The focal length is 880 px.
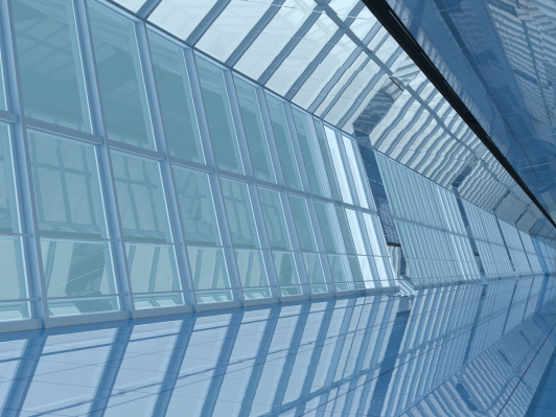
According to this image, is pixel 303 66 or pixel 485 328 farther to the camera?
pixel 303 66

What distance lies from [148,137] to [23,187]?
2725 cm

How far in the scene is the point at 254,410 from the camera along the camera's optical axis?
5.56 m

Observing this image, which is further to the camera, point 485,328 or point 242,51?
point 242,51

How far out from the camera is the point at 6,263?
40395 mm

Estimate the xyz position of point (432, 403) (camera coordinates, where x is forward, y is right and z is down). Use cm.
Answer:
(612, 97, 117)

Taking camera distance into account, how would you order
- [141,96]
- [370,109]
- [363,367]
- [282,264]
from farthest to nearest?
[141,96]
[282,264]
[370,109]
[363,367]

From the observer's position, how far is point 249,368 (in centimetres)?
749

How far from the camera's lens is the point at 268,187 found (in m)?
19.1

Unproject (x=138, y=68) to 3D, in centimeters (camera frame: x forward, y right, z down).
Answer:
(3939, -623, -611)

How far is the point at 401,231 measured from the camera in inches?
2023

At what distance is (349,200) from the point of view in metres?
24.0

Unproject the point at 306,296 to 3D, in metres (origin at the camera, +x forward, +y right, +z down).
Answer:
(19.42, 0.59, 1.69)

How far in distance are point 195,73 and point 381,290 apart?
31.2 ft

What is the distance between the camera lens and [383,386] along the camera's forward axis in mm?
6838

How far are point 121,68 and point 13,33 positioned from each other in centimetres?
2975

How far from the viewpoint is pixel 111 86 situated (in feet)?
130

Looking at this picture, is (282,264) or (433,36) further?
(282,264)

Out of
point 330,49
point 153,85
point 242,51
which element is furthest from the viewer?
point 242,51

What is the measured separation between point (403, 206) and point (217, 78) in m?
18.9

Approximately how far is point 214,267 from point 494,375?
2669cm

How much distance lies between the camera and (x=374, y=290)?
77.8 feet

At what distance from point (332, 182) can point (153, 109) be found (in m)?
27.7
